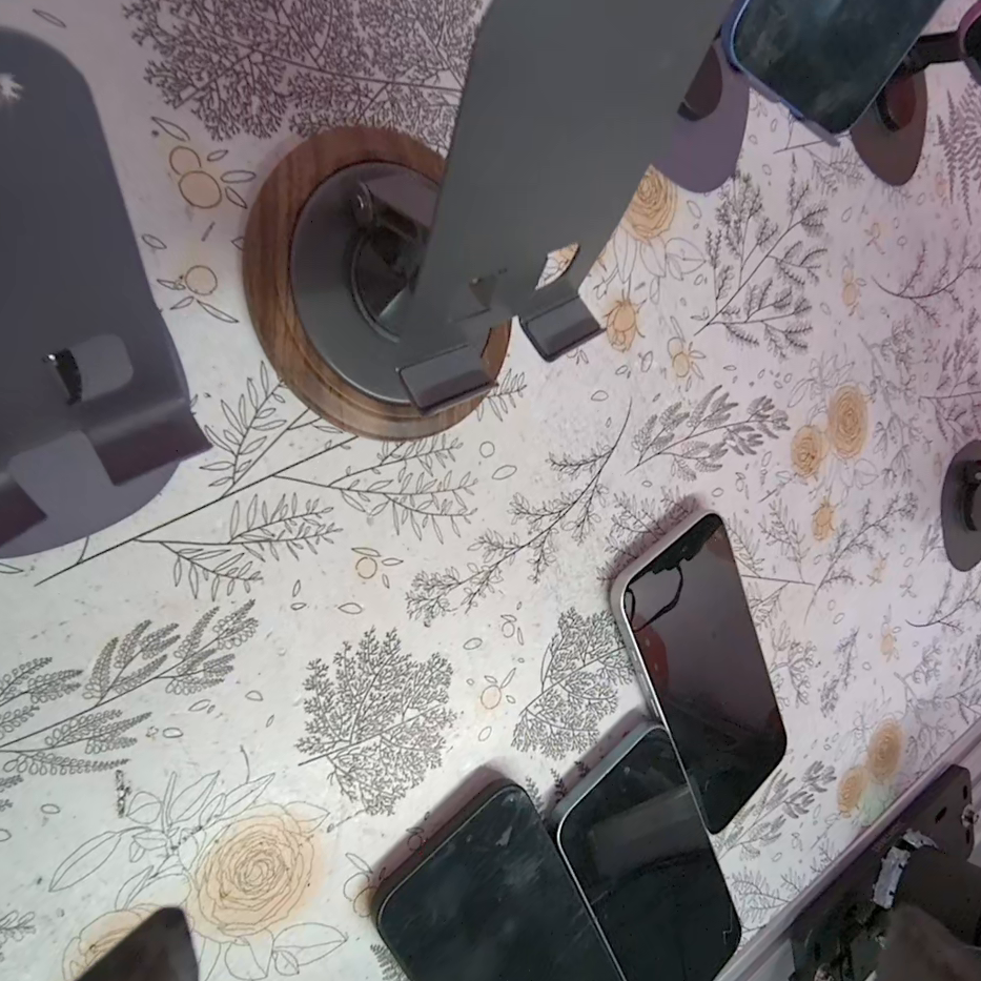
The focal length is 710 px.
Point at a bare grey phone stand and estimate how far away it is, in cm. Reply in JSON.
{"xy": [364, 211], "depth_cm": 21.4}
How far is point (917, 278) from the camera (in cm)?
43.3
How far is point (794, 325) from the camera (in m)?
0.369
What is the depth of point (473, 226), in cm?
15.4
